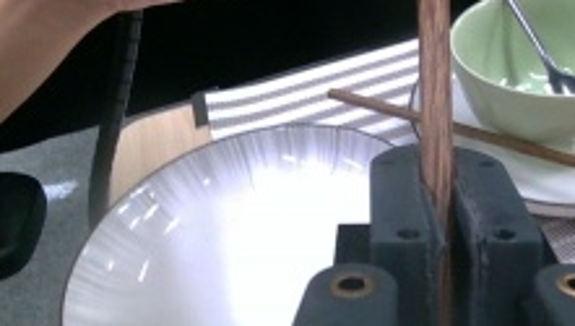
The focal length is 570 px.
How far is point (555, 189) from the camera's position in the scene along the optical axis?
29.4 centimetres

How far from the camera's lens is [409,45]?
0.458m

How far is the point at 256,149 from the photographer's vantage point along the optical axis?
343 millimetres

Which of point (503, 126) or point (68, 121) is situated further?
point (68, 121)

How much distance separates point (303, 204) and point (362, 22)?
1.113m

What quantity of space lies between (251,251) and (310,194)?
4.8 cm

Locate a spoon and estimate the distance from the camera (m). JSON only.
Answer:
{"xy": [524, 22], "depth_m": 0.326}

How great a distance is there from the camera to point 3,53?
27.7 centimetres

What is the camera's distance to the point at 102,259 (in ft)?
0.979

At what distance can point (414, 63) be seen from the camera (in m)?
0.433

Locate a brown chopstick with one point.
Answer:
(433, 3)

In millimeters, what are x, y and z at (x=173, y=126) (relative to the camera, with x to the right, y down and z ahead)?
(-84, -28, 445)

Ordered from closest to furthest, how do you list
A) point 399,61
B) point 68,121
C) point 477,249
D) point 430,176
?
1. point 477,249
2. point 430,176
3. point 399,61
4. point 68,121

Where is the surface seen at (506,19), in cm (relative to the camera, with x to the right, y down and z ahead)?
(13.7, -9.0, 33.8)

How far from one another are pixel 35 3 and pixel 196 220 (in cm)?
13.2

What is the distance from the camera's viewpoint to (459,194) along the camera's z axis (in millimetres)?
89

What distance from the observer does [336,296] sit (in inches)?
2.73

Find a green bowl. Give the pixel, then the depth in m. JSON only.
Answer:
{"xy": [565, 43], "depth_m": 0.335}

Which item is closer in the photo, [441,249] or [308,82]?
[441,249]

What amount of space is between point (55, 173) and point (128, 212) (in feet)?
4.548
